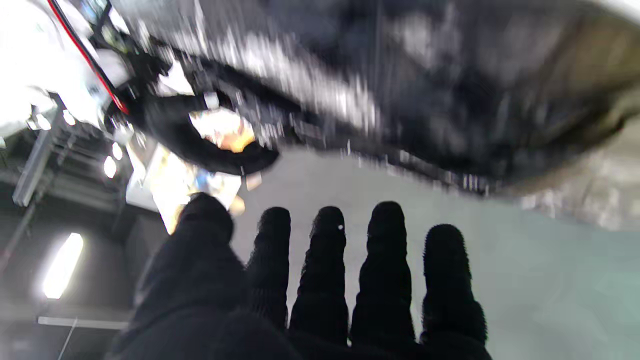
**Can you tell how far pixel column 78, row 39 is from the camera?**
The camera is 26.3 centimeters from pixel column 78, row 39.

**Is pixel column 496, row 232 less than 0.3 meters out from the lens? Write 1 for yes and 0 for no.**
0

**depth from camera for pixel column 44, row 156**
I'd estimate 91.6 centimeters.

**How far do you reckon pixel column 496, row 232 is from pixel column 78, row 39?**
Around 61.4 centimeters, point to point.

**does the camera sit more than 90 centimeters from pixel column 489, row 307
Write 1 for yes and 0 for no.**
0

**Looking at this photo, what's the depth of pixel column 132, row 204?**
I'd estimate 521.8 centimeters.

